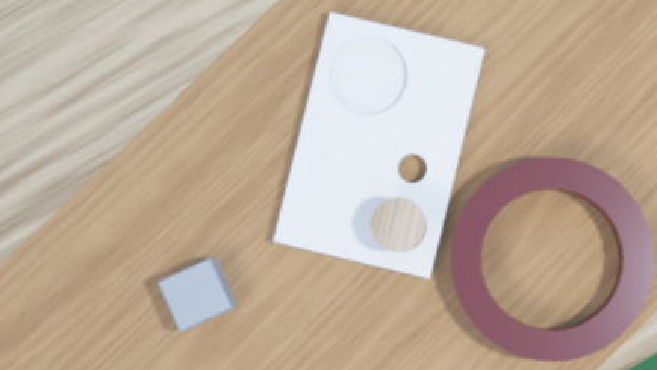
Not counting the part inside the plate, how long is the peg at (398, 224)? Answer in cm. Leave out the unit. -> 2.5
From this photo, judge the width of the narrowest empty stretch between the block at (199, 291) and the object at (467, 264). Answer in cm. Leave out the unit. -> 11.9
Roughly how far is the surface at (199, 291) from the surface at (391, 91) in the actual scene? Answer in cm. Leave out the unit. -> 15.0
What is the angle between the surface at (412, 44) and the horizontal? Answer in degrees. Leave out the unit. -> 0
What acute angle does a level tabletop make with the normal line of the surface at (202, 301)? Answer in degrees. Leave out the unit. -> 90
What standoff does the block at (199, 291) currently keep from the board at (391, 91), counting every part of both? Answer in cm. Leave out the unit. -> 3.3
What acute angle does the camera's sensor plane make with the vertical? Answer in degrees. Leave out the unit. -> 84
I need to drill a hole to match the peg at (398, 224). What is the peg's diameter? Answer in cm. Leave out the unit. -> 2.9
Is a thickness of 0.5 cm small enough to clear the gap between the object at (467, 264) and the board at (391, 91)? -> Yes
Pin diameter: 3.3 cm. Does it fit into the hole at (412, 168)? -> No
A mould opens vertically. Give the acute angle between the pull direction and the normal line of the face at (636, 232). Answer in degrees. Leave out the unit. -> 0
